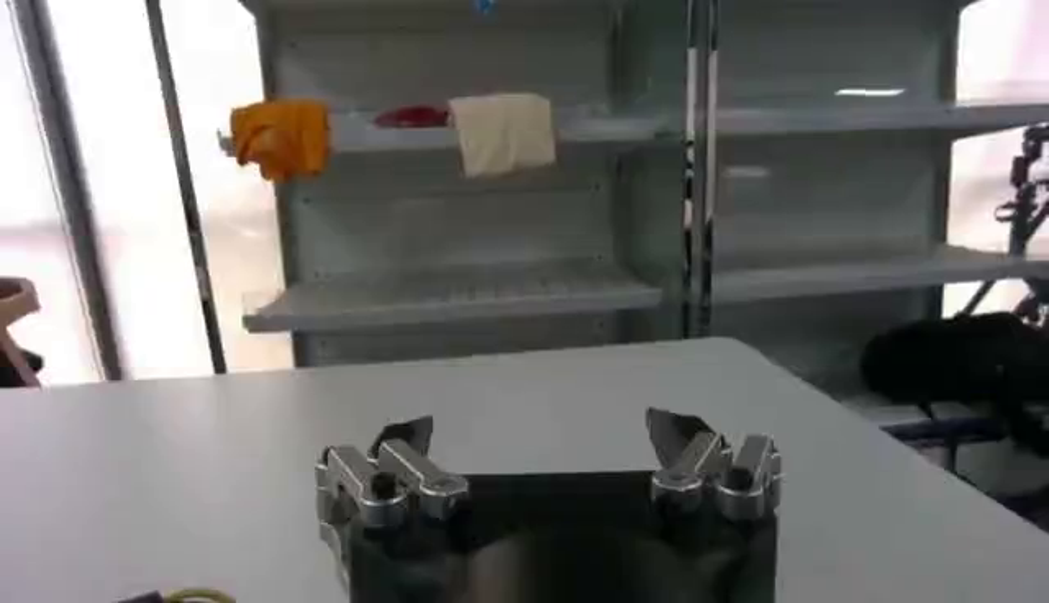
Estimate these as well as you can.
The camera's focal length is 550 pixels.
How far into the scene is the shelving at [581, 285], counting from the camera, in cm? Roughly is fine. around 127 cm
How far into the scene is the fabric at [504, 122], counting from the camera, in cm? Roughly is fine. around 110 cm
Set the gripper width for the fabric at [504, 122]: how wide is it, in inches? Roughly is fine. around 8 in
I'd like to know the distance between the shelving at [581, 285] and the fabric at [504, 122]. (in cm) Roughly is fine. around 40 cm
